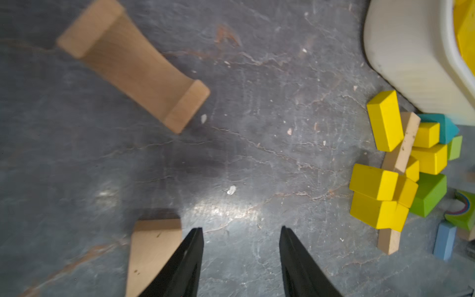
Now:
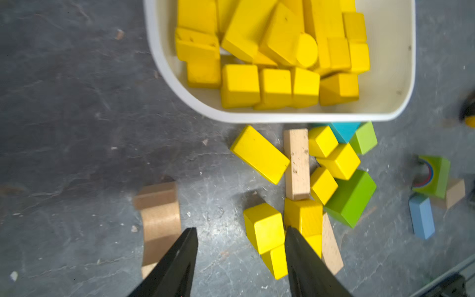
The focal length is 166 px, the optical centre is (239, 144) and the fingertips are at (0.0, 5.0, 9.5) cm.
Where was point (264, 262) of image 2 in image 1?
[352, 216]
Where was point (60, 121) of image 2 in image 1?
[283, 2]
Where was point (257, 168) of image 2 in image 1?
[387, 130]
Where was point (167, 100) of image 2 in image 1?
[348, 34]
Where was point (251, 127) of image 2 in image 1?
[395, 93]
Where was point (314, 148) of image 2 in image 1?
[420, 137]
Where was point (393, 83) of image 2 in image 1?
out of view
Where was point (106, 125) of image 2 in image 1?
[308, 27]
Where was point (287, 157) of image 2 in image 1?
[403, 133]
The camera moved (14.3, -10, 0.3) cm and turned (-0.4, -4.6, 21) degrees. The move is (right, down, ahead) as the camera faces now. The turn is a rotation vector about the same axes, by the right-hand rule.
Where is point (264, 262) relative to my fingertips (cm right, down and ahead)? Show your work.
Match in image 1: (352, 216)
Lens distortion: small
Corrected for the turn = (352, 216) rotated by (0.4, 4.6, -21) degrees = (392, 169)
Shift in x = 392 - 264 = 128 px
Pixels from centre = 392 - 239 = 153 px
Depth = (focal length * move right - pixels from centre * move ahead) / shift = (166 * 14.3 - 153 * 0.3) / 128 = (2373.8 - 45.9) / 128 = 2327.9 / 128 = 18.2 cm
Right of the camera ~ 2.8 cm
Down from the camera ~ 12.2 cm
From the fingertips = (right, down, depth) - fingertips = (2.8, 12.2, 18.2) - (0.0, 5.0, 9.5) = (2.8, 7.2, 8.7) cm
Between the fingers? no
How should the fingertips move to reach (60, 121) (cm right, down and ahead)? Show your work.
Match in image 1: (283, 2)
Lens distortion: small
Corrected for the turn = (283, 2) rotated by (0.4, 4.6, -21) degrees = (242, -11)
Shift in x = 242 - 60 = 182 px
Pixels from centre = 242 - 239 = 3 px
Depth = (focal length * move right - pixels from centre * move ahead) / shift = (166 * 14.3 - 3 * 0.3) / 182 = (2373.8 - 0.9) / 182 = 2372.9 / 182 = 13.0 cm
Right of the camera = (x - centre x) * depth / focal length = (60 - 239) * 13.0 / 166 = -14.0 cm
Down from the camera = (y - centre y) * depth / focal length = (121 - 144) * 13.0 / 166 = -1.8 cm
From the fingertips = (right, down, depth) - fingertips = (-14.0, -1.8, 13.0) - (0.0, 5.0, 9.5) = (-14.0, -6.8, 3.5) cm
Between the fingers? no
